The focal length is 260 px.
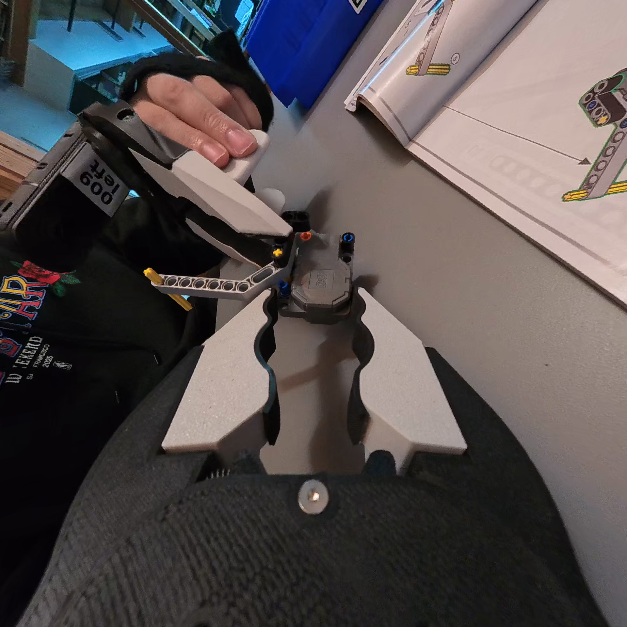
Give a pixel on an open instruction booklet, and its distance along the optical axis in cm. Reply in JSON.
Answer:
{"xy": [508, 119], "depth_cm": 13.1}

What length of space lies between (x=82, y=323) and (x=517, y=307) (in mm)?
400

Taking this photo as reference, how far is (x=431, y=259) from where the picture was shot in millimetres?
139

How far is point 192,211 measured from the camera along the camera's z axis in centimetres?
18.4

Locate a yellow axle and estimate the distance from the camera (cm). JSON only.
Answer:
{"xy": [151, 273], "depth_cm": 13.5}

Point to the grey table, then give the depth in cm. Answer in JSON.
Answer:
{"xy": [441, 271], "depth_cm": 13.2}

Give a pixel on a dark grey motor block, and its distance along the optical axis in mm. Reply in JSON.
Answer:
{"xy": [322, 281], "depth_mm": 134}

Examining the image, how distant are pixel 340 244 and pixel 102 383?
0.31m

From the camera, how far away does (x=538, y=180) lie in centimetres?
11.0

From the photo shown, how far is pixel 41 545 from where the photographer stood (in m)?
0.22

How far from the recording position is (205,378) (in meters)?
0.08

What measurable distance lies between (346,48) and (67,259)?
16.07 inches

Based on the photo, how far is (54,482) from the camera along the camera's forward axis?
9.39 inches

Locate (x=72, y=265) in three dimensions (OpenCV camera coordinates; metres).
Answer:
(-0.164, -0.033, 0.180)

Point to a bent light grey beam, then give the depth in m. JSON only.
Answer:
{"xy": [217, 284], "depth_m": 0.137}

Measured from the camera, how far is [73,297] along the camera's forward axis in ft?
1.01

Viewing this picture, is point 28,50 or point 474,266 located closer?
point 474,266

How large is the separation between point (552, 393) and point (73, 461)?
36.6 cm

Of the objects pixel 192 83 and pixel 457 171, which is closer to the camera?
pixel 457 171

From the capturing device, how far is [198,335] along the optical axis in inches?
14.33

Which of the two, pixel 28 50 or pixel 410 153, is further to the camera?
pixel 28 50

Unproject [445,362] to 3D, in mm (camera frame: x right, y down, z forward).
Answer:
(43, 16, 85)
